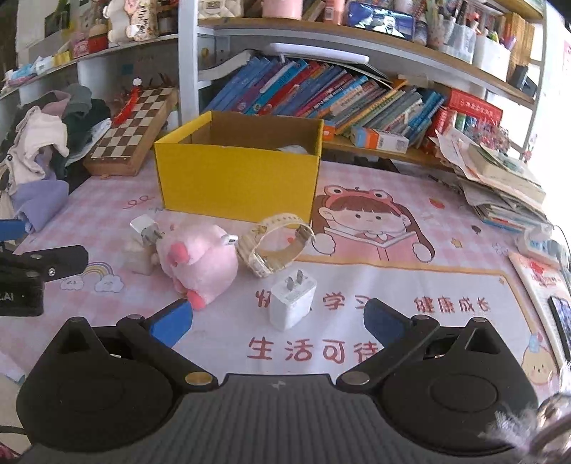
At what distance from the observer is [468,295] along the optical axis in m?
0.30

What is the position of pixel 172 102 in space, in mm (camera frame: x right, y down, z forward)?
(-268, -350, 591)

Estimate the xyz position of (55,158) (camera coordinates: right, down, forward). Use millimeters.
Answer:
(-487, -175, 418)

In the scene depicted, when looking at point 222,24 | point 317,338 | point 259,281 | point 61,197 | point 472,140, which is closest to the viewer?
point 317,338

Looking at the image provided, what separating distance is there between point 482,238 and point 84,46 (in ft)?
3.77

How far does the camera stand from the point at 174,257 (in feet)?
0.79

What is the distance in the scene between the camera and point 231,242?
10.38 inches

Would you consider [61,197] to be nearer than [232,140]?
Yes

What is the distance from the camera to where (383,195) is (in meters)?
0.50

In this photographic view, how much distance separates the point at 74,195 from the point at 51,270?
0.46m

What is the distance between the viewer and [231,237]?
261 millimetres

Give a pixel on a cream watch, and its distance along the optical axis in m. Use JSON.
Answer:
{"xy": [273, 245], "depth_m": 0.364}

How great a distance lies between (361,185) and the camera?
1.722ft

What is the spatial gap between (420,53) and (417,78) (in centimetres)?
14.2

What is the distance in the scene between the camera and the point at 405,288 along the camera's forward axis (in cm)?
31.1

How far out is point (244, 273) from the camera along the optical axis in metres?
0.32

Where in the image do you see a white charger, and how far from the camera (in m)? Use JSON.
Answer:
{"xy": [293, 303], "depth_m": 0.232}

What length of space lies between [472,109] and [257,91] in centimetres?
61.8

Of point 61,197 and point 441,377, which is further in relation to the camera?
point 61,197
